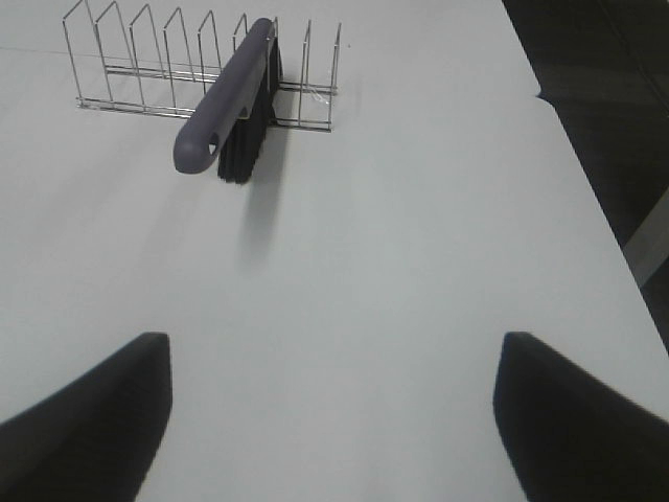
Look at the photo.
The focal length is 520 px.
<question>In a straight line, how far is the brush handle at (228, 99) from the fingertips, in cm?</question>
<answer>35.8 cm.</answer>
